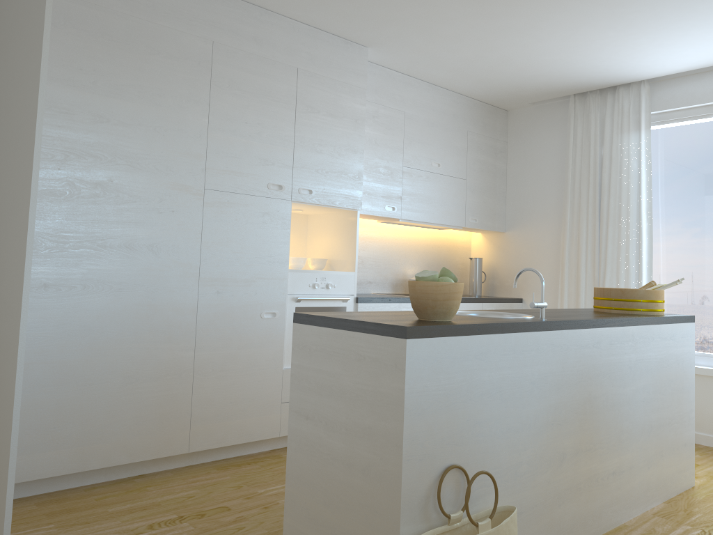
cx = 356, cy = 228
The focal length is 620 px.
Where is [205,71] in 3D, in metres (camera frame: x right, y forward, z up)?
(-0.85, 3.49, 0.89)

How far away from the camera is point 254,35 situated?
3713 millimetres

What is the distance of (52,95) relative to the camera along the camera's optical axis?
2.94 metres

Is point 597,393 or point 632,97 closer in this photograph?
point 597,393

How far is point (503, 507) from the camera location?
216 centimetres

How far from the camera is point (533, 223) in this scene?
554cm

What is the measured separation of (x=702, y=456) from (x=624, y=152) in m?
2.26

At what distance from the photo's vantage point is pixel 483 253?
5.91 m

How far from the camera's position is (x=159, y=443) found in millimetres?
3250

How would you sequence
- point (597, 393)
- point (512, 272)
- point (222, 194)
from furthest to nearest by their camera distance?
point (512, 272)
point (222, 194)
point (597, 393)

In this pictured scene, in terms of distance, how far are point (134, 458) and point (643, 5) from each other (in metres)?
3.72

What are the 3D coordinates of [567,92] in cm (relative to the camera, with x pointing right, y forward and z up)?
(177, 518, 115)

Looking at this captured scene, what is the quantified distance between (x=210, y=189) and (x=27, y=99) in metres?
1.44

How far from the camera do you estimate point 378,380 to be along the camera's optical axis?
2.01 m

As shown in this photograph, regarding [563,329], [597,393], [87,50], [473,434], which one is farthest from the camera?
[87,50]

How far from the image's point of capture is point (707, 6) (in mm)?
3503

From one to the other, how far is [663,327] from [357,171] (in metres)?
2.10

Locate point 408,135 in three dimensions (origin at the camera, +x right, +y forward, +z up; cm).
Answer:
(41, 489, 74)

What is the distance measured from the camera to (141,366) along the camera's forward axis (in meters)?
3.19

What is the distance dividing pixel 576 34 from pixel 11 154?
3.34m

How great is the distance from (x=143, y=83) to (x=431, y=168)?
99.8 inches

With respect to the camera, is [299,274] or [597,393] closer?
[597,393]

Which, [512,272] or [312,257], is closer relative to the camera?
[312,257]
